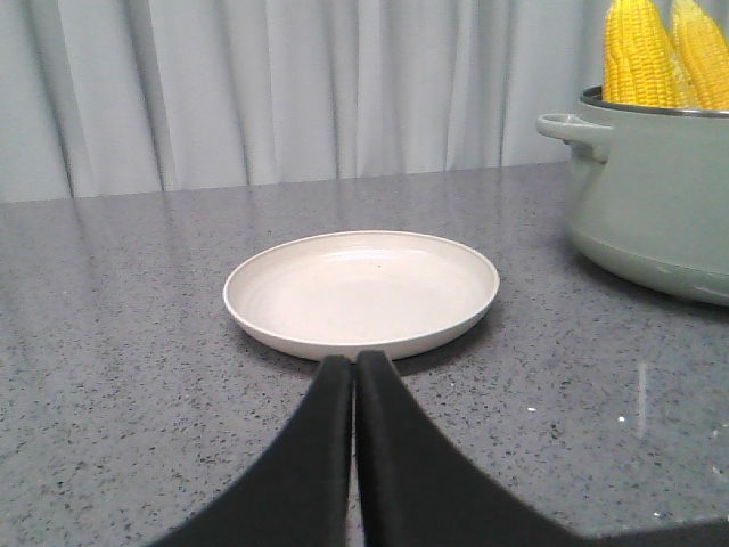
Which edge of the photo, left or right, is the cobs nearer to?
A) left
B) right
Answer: B)
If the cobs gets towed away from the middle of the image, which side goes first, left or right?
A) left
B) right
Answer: B)
